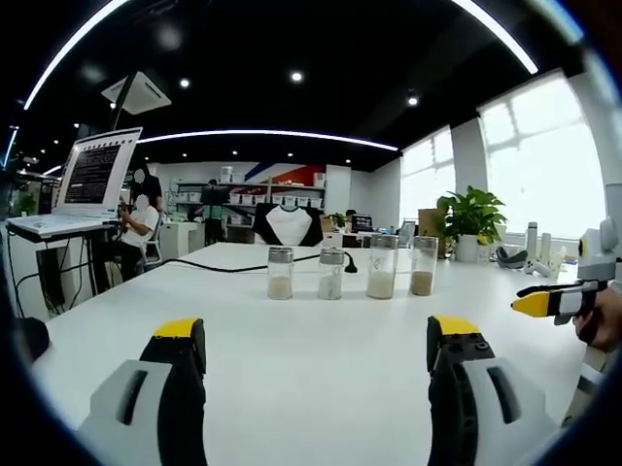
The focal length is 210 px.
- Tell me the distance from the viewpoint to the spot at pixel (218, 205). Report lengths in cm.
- 350.3 centimetres
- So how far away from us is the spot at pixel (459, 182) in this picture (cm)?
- 244.8 centimetres
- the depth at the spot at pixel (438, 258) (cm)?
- 86.1 centimetres
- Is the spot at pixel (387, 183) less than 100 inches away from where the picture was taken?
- no
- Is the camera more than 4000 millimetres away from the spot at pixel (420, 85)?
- no
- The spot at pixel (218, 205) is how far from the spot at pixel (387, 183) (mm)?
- 3900 millimetres
